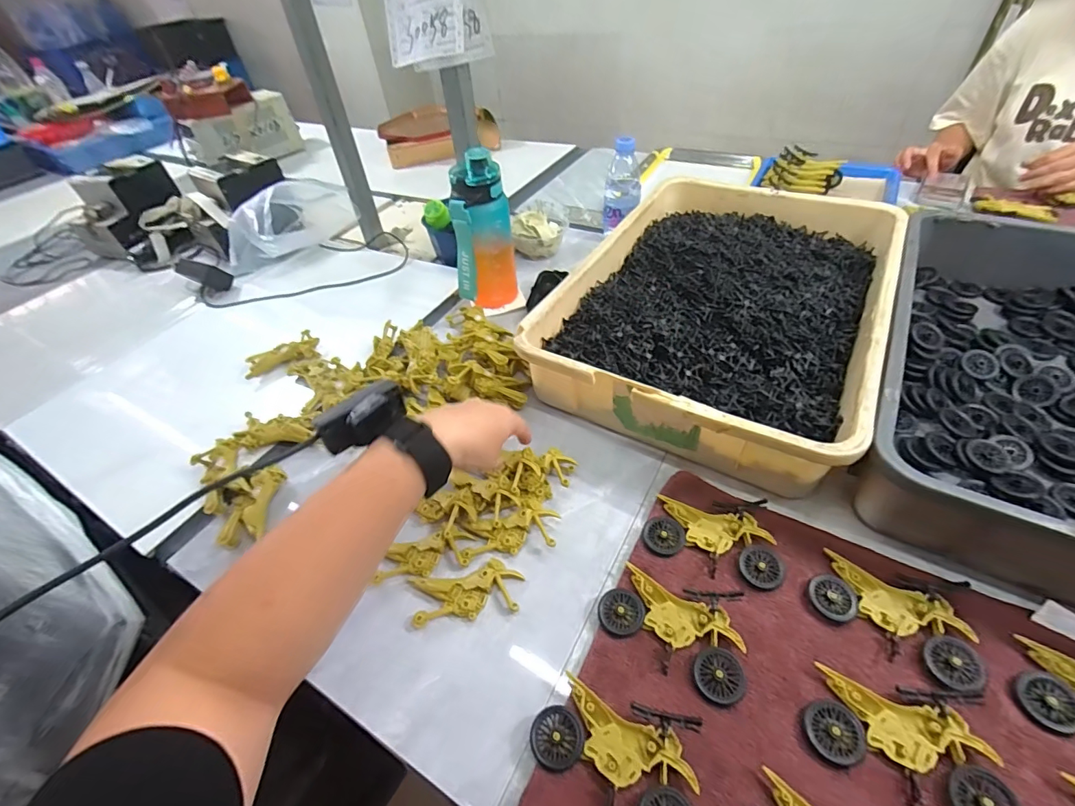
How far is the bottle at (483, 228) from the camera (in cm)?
66.8
